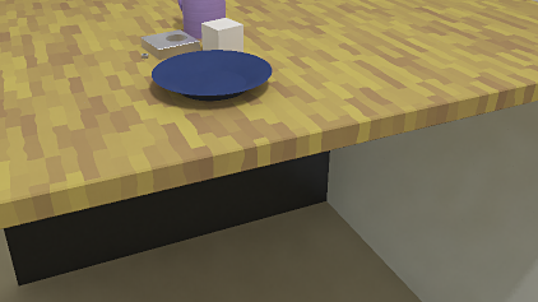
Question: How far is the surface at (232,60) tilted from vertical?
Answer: Approximately 60°.

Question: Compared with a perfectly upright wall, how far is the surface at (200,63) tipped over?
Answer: Approximately 61°.

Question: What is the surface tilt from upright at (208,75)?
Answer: Approximately 88°.

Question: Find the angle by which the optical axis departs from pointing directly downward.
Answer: Approximately 60°.

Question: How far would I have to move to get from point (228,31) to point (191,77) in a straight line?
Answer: Approximately 4.1 inches.

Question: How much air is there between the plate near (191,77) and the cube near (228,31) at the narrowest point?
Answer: Approximately 0.7 inches.

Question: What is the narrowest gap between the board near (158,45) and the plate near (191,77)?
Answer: Approximately 1.9 inches.

